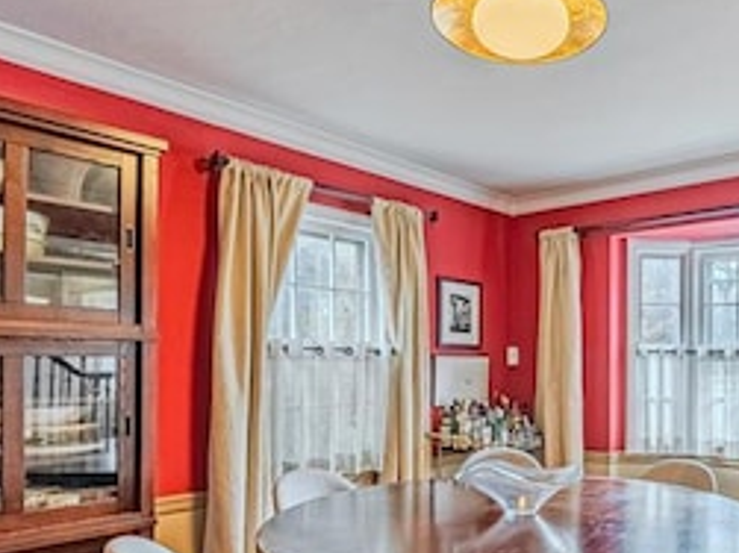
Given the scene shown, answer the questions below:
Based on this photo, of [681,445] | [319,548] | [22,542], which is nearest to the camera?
[319,548]

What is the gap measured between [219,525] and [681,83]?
8.59 ft

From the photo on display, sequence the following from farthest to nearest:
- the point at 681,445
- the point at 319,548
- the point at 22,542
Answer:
1. the point at 681,445
2. the point at 22,542
3. the point at 319,548

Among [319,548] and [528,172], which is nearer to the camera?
[319,548]

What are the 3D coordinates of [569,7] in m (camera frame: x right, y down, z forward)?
(0.54, -0.69, 1.97)

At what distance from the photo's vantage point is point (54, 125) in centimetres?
276

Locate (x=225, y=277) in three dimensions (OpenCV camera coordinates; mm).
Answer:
(-551, 33, 3440)

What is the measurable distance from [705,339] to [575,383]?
845 millimetres

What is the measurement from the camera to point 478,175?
445cm

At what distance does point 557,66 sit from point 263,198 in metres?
1.45

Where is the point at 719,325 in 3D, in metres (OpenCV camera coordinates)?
(2.12, 0.28, 4.14)

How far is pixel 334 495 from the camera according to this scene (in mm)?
2604

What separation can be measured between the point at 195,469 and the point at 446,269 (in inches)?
74.5

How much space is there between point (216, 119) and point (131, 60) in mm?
459

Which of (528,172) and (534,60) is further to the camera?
(528,172)

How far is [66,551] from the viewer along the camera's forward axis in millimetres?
2614

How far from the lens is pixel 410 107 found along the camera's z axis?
3433mm

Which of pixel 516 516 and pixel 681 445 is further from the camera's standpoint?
pixel 681 445

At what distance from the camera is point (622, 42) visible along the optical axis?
259 cm

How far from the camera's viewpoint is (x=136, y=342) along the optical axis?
2881mm

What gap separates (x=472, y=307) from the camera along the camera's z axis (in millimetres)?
4677

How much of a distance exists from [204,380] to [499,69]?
181 cm

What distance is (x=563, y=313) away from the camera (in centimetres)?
448
